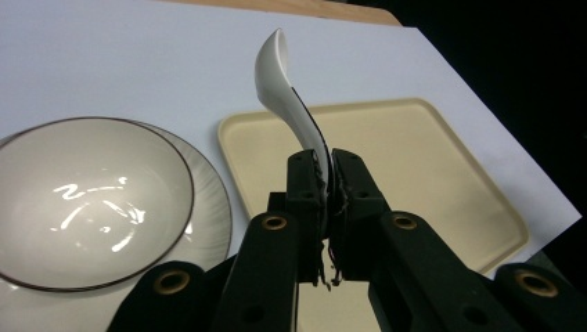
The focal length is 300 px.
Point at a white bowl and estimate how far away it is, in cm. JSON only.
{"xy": [96, 184], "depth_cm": 22.2}
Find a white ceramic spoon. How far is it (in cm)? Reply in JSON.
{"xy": [277, 96], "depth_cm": 12.5}
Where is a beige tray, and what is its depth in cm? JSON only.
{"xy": [435, 183], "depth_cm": 41.2}
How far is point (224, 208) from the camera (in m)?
0.253
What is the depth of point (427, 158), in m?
0.437
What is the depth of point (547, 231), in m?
0.453
